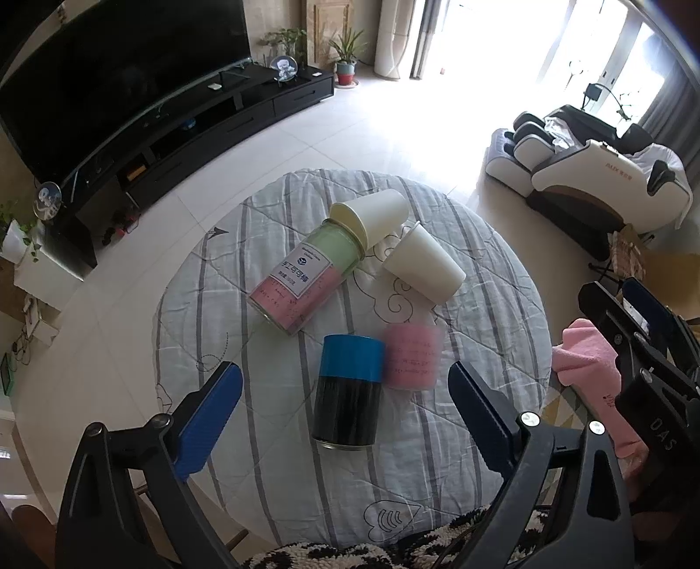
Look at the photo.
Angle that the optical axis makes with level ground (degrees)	66
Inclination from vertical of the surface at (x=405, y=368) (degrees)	64
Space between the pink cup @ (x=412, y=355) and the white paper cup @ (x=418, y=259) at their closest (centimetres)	4.2
